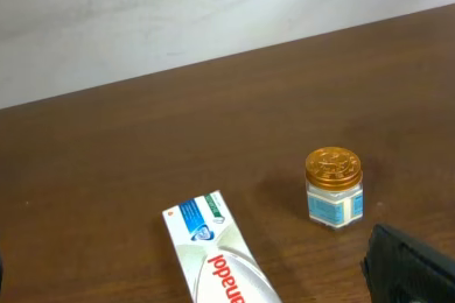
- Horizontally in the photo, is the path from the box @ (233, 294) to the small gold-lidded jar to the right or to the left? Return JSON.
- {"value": "right"}
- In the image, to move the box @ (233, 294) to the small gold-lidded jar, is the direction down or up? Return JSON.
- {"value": "up"}
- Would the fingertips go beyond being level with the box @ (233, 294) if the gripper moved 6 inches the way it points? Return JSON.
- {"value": true}
